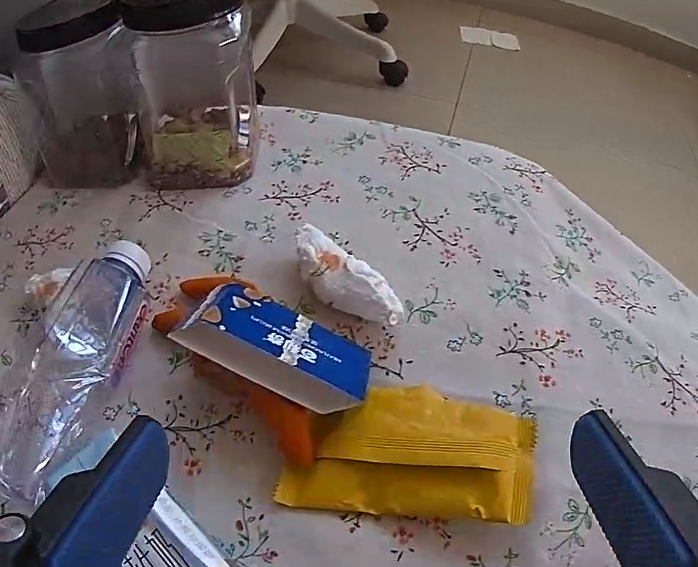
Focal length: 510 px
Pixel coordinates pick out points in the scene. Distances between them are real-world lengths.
Straight-line distance, pixel [136, 276] to pixel [416, 251]? -> about 8 inches
Please verify whether the lens is less than 6 inches from pixel [154, 435]. -> yes
How far from the camera would you say pixel [660, 2] is? -> about 50 inches
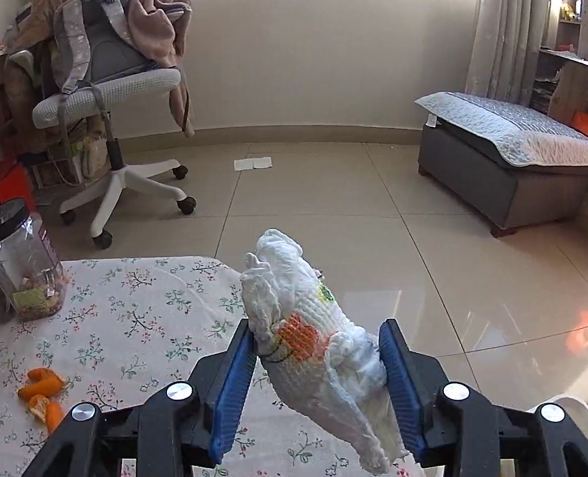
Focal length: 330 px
Straight-line distance, pixel [38, 304] to pixel [585, 240]? -> about 65 inches
Please verify whether the lens is less than 22 inches from pixel [433, 10]. -> no
How far from the camera would you say pixel [544, 320] is? -> about 26 inches
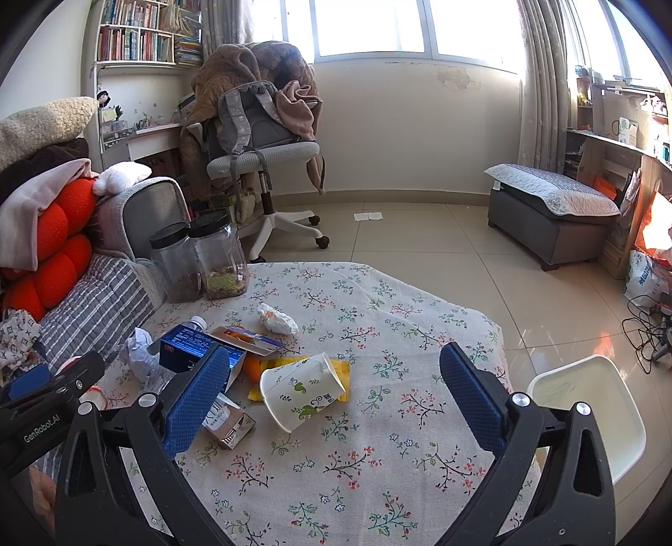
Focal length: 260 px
Straight-line distance, pixel [291, 259] to pixel [521, 228]? -> about 44 inches
Please verify whether the lens is less than 100 inches from pixel [291, 259]. -> yes
How far from the camera would you say pixel [387, 386] is? -> about 12 inches
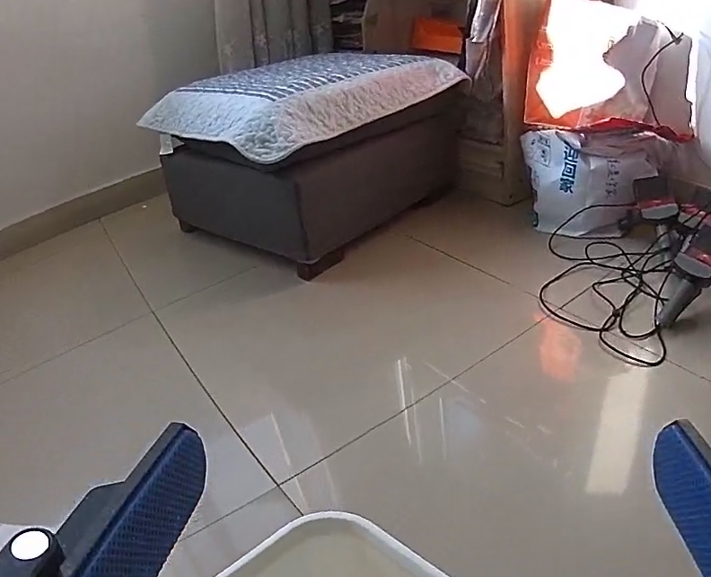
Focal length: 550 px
Straight-line distance, pixel [235, 247] to pixel [463, 388]? -> about 29 inches
Please verify whether the lens is less than 14 inches from pixel [605, 339]. -> no
How far from the camera would you say pixel [254, 227] is? -> about 47 inches
